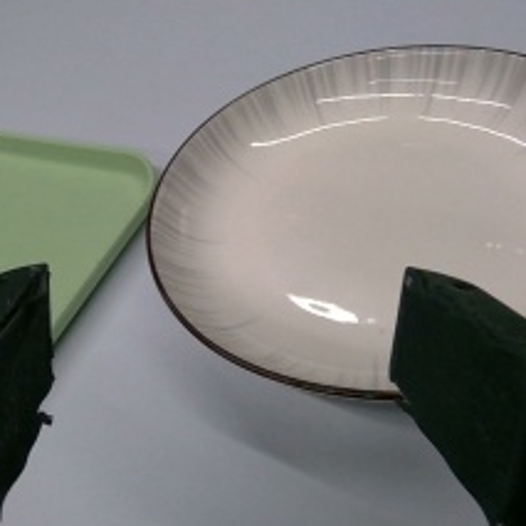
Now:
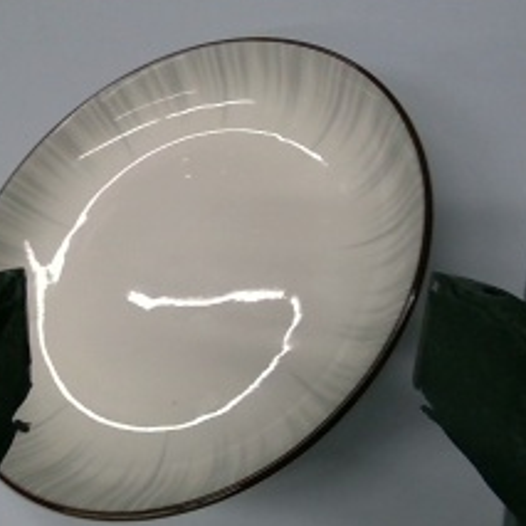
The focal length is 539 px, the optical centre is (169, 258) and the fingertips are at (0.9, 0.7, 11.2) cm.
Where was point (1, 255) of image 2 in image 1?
[191, 182]
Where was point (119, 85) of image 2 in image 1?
[331, 64]
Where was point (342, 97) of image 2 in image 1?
out of view
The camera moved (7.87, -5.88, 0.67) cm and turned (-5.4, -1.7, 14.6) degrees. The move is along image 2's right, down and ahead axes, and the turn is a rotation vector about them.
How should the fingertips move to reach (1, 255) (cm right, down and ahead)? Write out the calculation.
Match in image 1: (191, 182)
Lens distortion: small
Corrected for the turn = (191, 182) rotated by (5.4, 1.7, -14.6) degrees = (181, 125)
Disparity in x = 181 − 1 = 180 px
Pixels from centre = 181 − 169 = 12 px
Depth = (focal length × move right − pixels from centre × move ahead) ÷ disparity = (539 × 7.87 − 12 × 0.67) ÷ 180 = (4241.93 − 8.04) ÷ 180 = 4233.89 ÷ 180 = 23.5 cm
Right of the camera = (x − centre x) × depth ÷ focal length = (1 − 169) × 23.5 ÷ 539 = -7.3 cm
Down from the camera = (y − centre y) × depth ÷ focal length = (255 − 258) × 23.5 ÷ 539 = -0.1 cm
From the fingertips = (right, down, depth) − fingertips = (-7.3, -0.1, 23.5) − (0.9, 0.7, 11.2) = (-8.2, -0.8, 12.3) cm
Would the fingertips close on that exact spot? no
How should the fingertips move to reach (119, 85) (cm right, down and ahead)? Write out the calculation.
Match in image 1: (331, 64)
Lens distortion: small
Corrected for the turn = (331, 64) rotated by (5.4, 1.7, -14.6) degrees = (292, -36)
Disparity in x = 292 − 119 = 173 px
Pixels from centre = 292 − 169 = 123 px
Depth = (focal length × move right − pixels from centre × move ahead) ÷ disparity = (539 × 7.87 − 123 × 0.67) ÷ 173 = (4241.93 − 82.41) ÷ 173 = 4159.52 ÷ 173 = 24.0 cm
Right of the camera = (x − centre x) × depth ÷ focal length = (119 − 169) × 24.0 ÷ 539 = -2.2 cm
Down from the camera = (y − centre y) × depth ÷ focal length = (85 − 258) × 24.0 ÷ 539 = -7.7 cm
From the fingertips = (right, down, depth) − fingertips = (-2.2, -7.7, 24.0) − (0.9, 0.7, 11.2) = (-3.1, -8.4, 12.8) cm
Would the fingertips close on that exact spot? no
